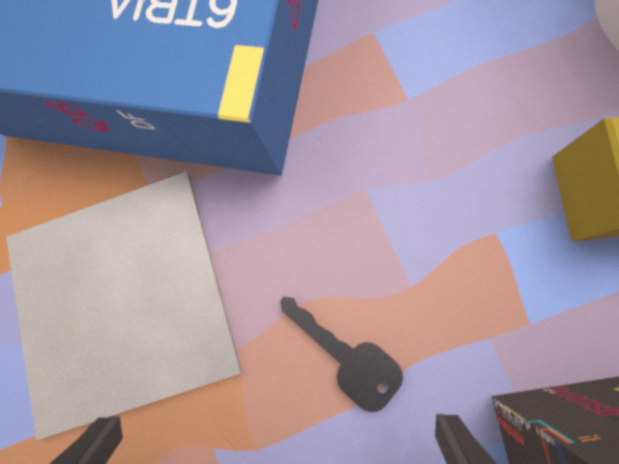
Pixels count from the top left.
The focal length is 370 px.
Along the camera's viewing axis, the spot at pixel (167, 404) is 14cm out.
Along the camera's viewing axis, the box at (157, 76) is 11cm out.
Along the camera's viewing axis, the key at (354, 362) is 13cm out.
